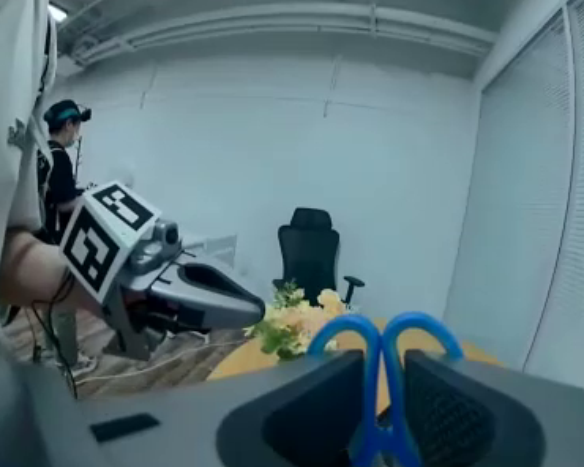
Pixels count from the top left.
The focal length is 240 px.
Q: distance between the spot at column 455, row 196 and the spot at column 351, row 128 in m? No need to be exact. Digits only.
1.1

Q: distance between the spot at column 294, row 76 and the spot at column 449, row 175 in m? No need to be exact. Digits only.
1.8

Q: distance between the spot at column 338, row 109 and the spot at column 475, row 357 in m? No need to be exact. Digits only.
2.2

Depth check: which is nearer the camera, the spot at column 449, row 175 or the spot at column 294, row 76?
spot at column 449, row 175

